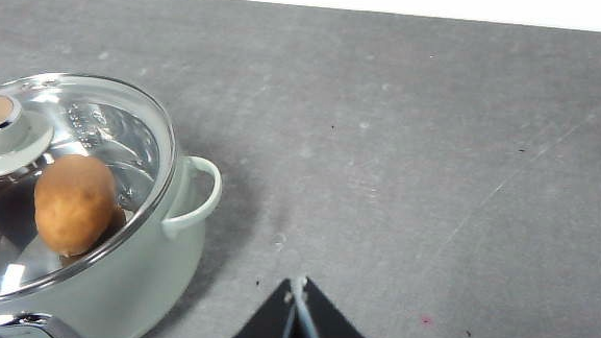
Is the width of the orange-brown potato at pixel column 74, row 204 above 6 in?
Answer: No
